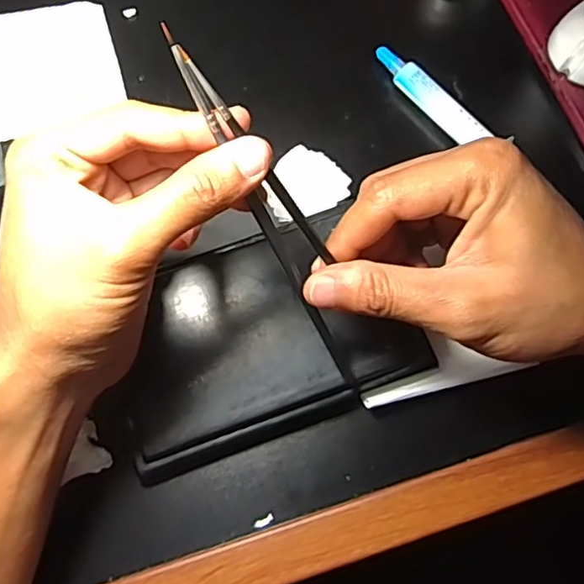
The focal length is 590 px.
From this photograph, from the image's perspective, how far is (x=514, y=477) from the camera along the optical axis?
303 millimetres

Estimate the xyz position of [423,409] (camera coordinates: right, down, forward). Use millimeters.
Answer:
(67, 58, 316)

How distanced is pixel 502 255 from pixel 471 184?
0.03 meters

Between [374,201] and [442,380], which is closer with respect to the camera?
[374,201]

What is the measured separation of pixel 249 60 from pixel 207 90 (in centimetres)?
18.3

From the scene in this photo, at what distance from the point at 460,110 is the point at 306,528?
0.785 ft

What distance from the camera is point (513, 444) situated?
0.31 metres

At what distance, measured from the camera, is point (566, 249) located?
22.5 centimetres

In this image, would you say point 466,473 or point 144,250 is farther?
point 466,473

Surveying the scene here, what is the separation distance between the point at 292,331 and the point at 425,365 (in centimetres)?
6.9

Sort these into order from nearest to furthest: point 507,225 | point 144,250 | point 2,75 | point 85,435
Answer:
point 144,250
point 507,225
point 85,435
point 2,75

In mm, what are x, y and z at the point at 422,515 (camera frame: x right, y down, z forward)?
(61, 103, 299)

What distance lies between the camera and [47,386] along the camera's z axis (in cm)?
21.4

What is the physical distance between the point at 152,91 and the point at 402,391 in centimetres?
23.1

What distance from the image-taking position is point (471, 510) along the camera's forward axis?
0.30m

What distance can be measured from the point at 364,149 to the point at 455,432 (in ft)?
0.54

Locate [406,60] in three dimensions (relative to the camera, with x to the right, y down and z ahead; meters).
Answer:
(0.071, -0.145, 0.355)

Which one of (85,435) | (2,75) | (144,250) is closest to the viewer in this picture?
(144,250)

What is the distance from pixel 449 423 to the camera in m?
0.32

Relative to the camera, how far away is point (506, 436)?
12.39 inches

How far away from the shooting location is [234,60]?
14.48 inches

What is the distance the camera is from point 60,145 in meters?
0.21

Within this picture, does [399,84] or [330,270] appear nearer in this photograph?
[330,270]
